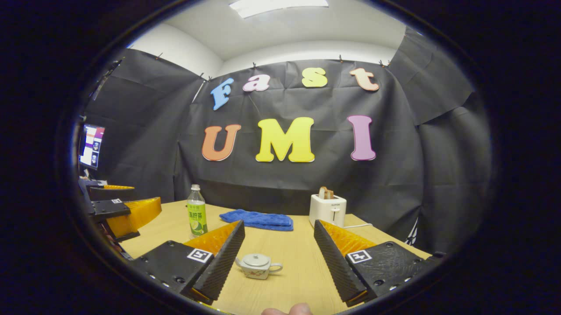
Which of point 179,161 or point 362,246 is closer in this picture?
point 362,246

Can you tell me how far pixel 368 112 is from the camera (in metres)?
0.687

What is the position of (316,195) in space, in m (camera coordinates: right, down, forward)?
(0.170, 0.200, 0.674)

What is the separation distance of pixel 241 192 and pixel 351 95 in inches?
39.71

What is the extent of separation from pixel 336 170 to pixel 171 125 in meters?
1.277

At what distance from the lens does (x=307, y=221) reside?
0.659 metres

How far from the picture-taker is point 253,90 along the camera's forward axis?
94.1cm

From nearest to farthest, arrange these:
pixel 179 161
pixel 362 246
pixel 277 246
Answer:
pixel 362 246 → pixel 277 246 → pixel 179 161

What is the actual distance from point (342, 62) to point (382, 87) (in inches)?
17.99

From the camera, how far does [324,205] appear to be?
1.660 feet

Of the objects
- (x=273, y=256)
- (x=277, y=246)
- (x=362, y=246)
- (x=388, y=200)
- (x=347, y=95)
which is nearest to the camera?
(x=362, y=246)

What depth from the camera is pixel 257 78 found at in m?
0.970

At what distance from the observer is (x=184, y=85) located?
0.898 metres

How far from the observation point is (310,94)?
83.2 centimetres

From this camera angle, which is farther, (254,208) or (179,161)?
(179,161)

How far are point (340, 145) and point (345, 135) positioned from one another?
70 mm

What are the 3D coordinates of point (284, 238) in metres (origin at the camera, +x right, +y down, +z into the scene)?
(0.006, 0.336, 0.459)

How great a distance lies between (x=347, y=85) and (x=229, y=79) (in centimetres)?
103.8

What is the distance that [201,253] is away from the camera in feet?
0.201

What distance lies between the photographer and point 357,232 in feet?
1.478

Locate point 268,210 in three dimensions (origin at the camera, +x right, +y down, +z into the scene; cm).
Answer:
(-8.7, 33.0, 77.4)

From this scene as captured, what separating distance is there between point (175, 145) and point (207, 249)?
3.880 ft

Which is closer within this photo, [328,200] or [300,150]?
[328,200]
